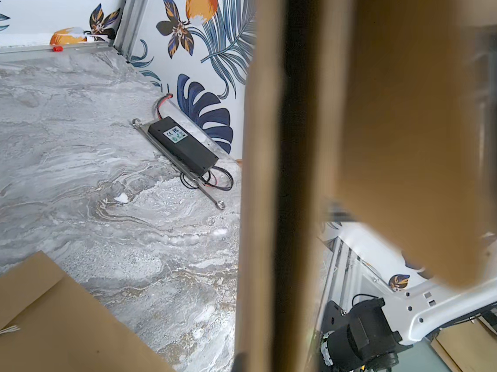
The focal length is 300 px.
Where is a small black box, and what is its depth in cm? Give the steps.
Position in the image: (180, 142)
Edges: (157, 121), (209, 169)
Span in the image = sqrt((209 - 157)^2 + (169 - 121)^2) = 71 px
True span: about 14.1 cm
Depth = focal length * true span / span in the image = 300 * 14.1 / 71 = 59.6 cm
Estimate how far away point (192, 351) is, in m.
0.40
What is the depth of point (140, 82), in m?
0.70
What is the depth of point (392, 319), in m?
0.43
